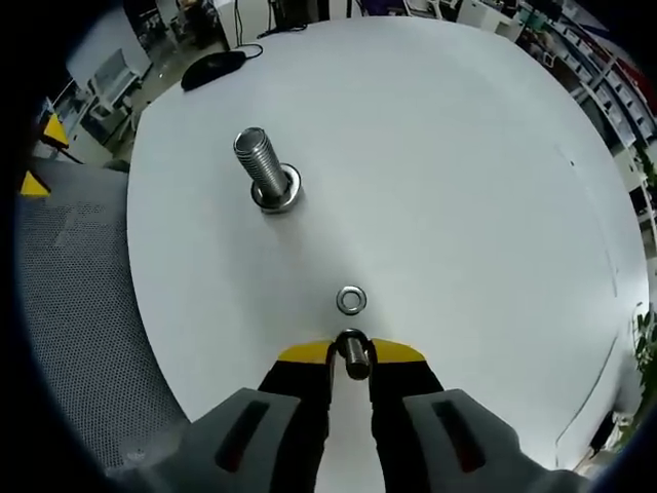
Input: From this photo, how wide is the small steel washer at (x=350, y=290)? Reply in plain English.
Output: I'd say 1.9 centimetres.
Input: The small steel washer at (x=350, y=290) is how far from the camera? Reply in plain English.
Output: It's 14.0 centimetres away.
